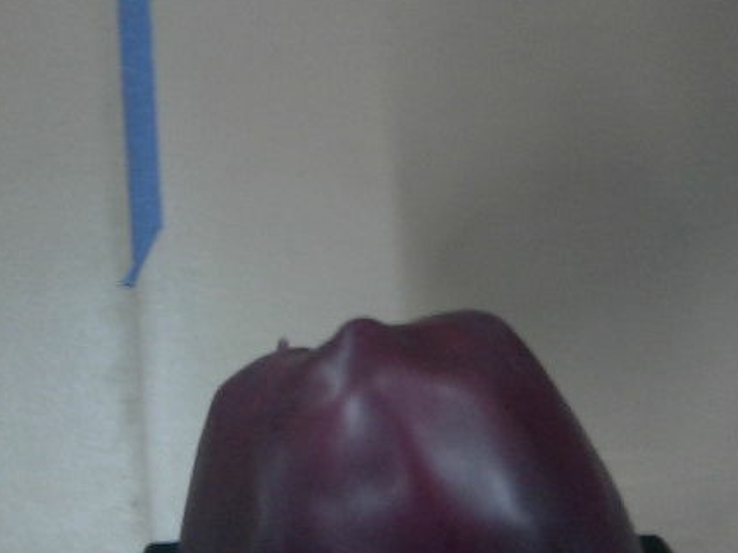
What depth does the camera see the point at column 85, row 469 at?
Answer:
9.9 inches
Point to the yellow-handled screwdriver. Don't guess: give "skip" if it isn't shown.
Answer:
skip
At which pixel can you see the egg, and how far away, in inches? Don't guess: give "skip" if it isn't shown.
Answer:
skip
